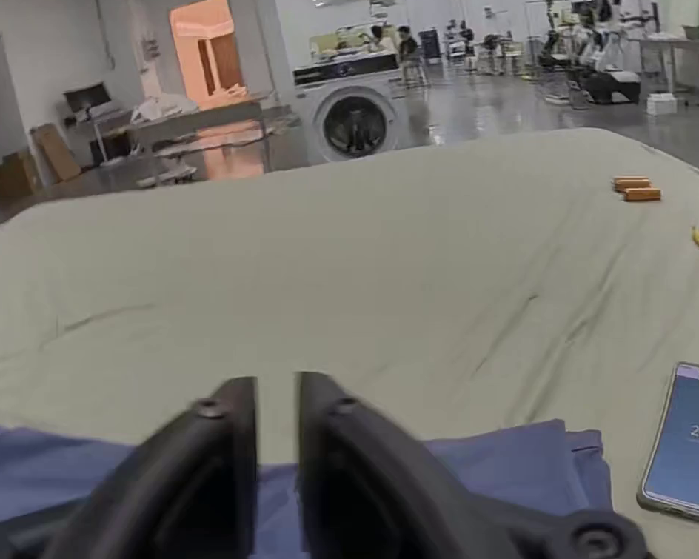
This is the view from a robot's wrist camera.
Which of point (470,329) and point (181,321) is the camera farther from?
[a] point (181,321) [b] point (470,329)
a

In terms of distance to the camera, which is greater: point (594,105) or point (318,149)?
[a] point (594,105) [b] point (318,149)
a

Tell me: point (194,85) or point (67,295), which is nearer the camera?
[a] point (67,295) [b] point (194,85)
a

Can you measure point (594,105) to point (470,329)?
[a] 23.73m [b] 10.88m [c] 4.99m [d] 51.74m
c

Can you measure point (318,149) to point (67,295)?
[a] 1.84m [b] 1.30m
a

